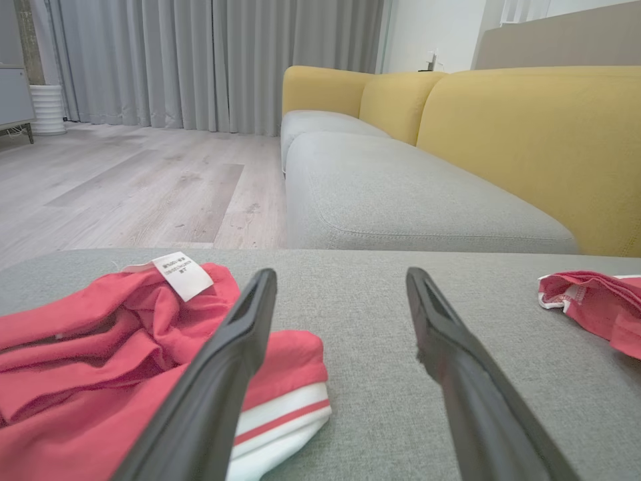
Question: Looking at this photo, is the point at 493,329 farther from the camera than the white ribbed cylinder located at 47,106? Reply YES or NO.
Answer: NO.

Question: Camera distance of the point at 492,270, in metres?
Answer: 0.358 metres.

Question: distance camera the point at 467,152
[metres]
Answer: 1.121 metres.

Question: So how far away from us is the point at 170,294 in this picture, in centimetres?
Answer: 21.0 centimetres.

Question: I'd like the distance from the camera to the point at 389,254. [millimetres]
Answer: 392 millimetres.

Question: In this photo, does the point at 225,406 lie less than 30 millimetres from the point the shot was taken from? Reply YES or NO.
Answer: NO.

